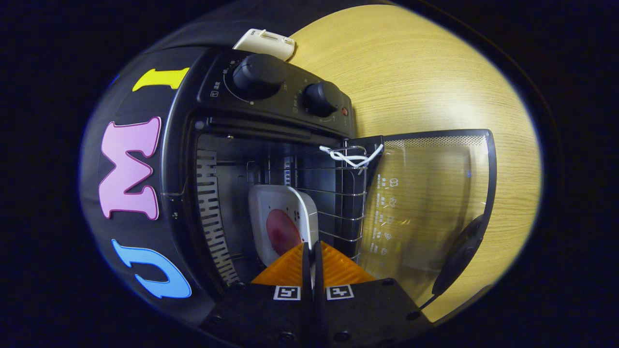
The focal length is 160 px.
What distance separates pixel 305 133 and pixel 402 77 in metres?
0.159

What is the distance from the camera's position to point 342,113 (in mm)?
156

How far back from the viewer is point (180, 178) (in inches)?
2.66

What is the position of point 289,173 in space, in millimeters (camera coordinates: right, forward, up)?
(-35, 228, 12)

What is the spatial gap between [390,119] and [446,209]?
136 millimetres

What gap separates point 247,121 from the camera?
0.301 feet

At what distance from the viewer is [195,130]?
70mm

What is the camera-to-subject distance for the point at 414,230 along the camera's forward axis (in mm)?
152

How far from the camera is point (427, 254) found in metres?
0.138

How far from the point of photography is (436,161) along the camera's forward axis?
131mm

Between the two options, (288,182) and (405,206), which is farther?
(288,182)

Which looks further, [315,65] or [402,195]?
[315,65]

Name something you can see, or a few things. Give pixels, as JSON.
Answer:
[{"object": "black toaster oven", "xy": [271, 159]}, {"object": "white rectangular plate", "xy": [275, 205]}]

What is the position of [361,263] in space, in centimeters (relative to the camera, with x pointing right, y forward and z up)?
(7.1, 19.9, -14.1)

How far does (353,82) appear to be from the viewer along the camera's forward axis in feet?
0.599

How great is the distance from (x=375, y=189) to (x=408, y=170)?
0.160 feet

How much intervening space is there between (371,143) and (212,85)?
0.477ft

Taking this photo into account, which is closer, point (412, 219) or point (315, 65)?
point (412, 219)
